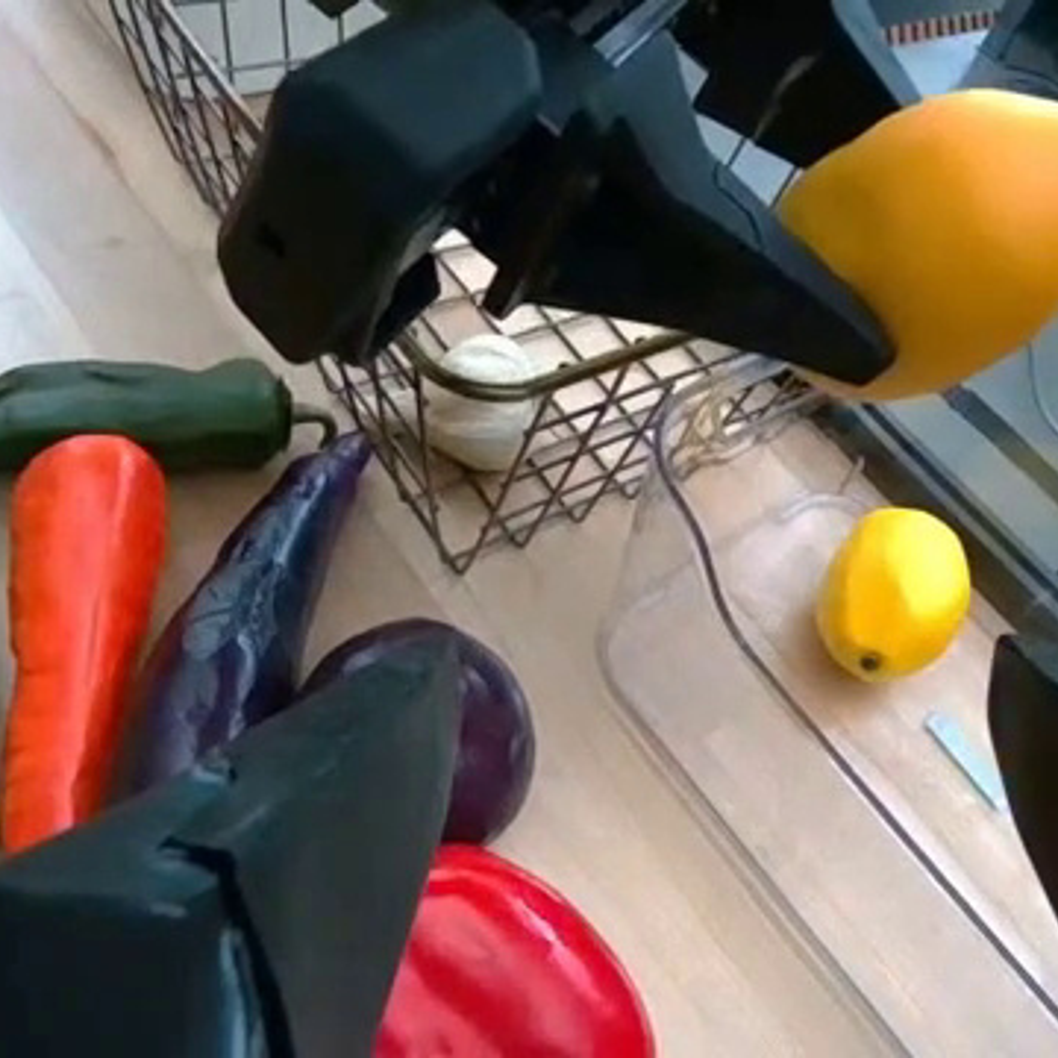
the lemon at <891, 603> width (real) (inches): 1.9
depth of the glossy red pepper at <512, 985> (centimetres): 20.6
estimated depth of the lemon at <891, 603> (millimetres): 332
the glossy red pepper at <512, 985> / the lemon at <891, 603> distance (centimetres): 18.6
